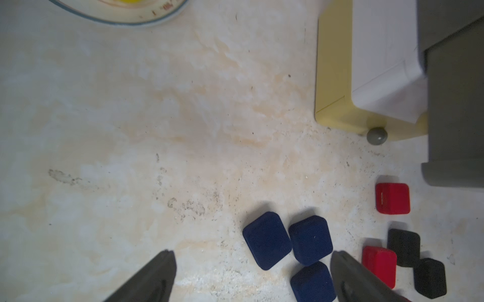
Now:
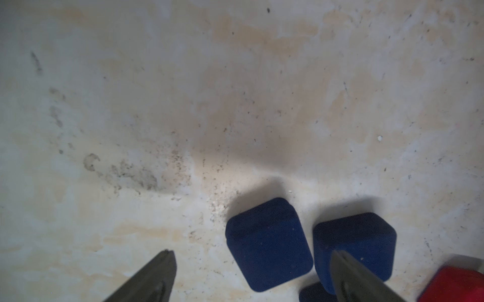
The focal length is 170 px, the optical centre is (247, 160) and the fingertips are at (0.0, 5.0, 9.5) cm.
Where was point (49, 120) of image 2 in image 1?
[155, 182]
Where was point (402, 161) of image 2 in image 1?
[319, 187]
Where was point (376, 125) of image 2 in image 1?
[303, 171]
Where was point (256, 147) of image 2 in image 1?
[253, 186]
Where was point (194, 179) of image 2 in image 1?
[224, 206]
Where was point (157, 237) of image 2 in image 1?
[201, 248]
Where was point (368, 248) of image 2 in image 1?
[316, 231]
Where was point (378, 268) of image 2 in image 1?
[325, 243]
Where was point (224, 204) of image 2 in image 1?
[240, 220]
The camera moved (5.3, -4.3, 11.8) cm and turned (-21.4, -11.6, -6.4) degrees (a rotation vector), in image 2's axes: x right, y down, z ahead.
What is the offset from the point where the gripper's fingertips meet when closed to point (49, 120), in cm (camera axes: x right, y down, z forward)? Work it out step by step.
Same point in image 1: (155, 182)
Lens distortion: small
Without the rotation = (155, 182) rotated by (21.4, 11.6, 6.4) degrees = (195, 110)
Shift in x = 195 − 49 = 146 px
Pixels from centre = 195 − 247 = -52 px
Depth = (focal length × move right − pixels from centre × move ahead) ÷ shift = (170 × 5.3 − (-52) × 11.8) ÷ 146 = (901 − (-613.6)) ÷ 146 = 1514.6 ÷ 146 = 10.4 cm
Right of the camera ≈ -12.2 cm
Down from the camera ≈ -2.3 cm
From the fingertips = (right, down, depth) − fingertips = (-12.2, -2.3, 10.4) − (0.0, 5.0, 9.5) = (-12.2, -7.3, 0.9) cm
Would closing now pinch that exact spot? no
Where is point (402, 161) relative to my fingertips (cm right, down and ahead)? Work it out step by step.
Same point in image 1: (319, 187)
Lens distortion: small
Without the rotation = (319, 187) rotated by (21.4, 11.6, 6.4) degrees = (364, 133)
Shift in x = 364 − 402 = -38 px
Pixels from centre = 364 − 247 = 117 px
Depth = (focal length × move right − pixels from centre × move ahead) ÷ shift = (170 × 5.3 − 117 × 11.8) ÷ (-38) = (901 − 1380.6) ÷ (-38) = -479.6 ÷ (-38) = 12.6 cm
Right of the camera = (x − centre x) × depth ÷ focal length = (402 − 247) × 12.6 ÷ 170 = 11.5 cm
Down from the camera = (y − centre y) × depth ÷ focal length = (161 − 160) × 12.6 ÷ 170 = 0.1 cm
From the fingertips = (right, down, depth) − fingertips = (11.5, 0.1, 12.6) − (0.0, 5.0, 9.5) = (11.5, -4.9, 3.1) cm
Would closing now pinch that exact spot? no
